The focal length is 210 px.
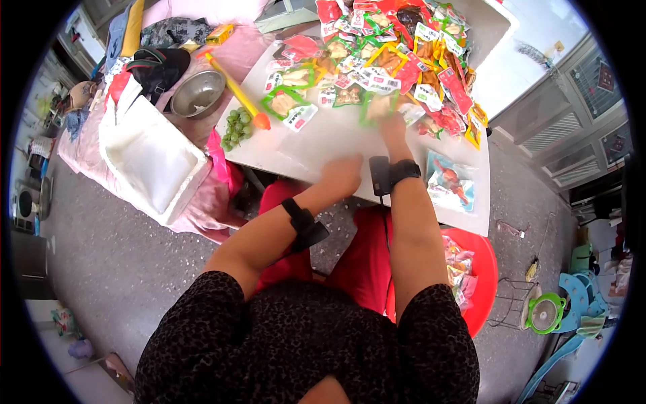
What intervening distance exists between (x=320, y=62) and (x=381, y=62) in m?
0.170

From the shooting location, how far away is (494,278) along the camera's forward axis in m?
0.726

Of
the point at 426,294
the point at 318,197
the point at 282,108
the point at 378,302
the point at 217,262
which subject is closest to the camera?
the point at 426,294

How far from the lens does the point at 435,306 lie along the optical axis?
19.4 cm

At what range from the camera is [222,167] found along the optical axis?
0.439 meters

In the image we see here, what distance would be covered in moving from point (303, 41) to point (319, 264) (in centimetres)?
84.1

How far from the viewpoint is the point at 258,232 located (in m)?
0.292

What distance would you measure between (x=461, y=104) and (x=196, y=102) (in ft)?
2.631

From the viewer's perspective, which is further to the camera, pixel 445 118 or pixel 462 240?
pixel 462 240

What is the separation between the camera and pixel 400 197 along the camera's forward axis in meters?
0.340

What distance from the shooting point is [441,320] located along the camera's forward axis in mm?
176

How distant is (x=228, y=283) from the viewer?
0.723 ft

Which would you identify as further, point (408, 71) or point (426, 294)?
point (408, 71)

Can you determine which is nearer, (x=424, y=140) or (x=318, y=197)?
(x=318, y=197)

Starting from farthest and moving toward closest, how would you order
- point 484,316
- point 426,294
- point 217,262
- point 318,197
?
point 484,316
point 318,197
point 217,262
point 426,294

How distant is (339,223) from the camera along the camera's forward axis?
0.903 metres

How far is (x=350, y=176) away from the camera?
395mm

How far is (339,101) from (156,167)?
50.5cm

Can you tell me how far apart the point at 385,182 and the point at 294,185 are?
227mm

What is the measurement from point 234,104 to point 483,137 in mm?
785

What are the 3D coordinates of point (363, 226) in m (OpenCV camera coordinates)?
(0.095, 0.058, 0.488)

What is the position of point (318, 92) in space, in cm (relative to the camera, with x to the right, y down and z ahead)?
(-1.3, -28.9, 48.6)

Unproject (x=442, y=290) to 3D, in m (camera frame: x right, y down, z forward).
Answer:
(0.149, 0.112, 0.212)
